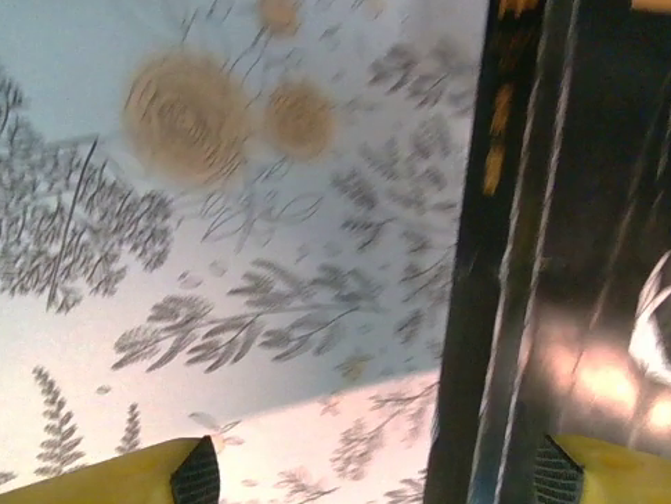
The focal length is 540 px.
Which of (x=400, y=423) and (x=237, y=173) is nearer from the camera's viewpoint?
(x=237, y=173)

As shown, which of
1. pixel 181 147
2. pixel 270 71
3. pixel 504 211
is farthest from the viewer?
pixel 270 71

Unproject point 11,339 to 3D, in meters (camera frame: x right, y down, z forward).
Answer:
(-0.082, 0.022, 0.141)

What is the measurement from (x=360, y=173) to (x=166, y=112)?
0.262 feet

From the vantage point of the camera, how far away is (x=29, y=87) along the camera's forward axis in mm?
143

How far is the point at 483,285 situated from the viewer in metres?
0.101

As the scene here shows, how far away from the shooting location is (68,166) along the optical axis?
0.149 m

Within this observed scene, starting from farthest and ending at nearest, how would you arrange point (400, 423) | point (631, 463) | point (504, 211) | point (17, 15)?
point (400, 423) → point (17, 15) → point (504, 211) → point (631, 463)

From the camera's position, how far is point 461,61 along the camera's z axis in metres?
0.259

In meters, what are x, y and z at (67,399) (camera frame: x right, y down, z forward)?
(-0.073, 0.040, 0.149)

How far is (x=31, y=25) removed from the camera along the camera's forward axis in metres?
0.143

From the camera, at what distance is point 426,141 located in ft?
0.796

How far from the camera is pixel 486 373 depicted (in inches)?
4.12

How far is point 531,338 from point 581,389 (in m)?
0.017

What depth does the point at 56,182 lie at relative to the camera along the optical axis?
147 millimetres

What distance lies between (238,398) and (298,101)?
10.6 centimetres

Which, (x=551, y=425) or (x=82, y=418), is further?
(x=82, y=418)

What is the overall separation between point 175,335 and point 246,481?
59 millimetres

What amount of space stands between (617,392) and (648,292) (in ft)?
0.072

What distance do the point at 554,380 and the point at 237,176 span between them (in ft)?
0.392

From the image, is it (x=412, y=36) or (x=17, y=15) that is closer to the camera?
(x=17, y=15)

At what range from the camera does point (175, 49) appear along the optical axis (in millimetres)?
168

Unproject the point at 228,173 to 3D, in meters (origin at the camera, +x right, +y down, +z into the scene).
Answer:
(-0.035, -0.026, 0.180)
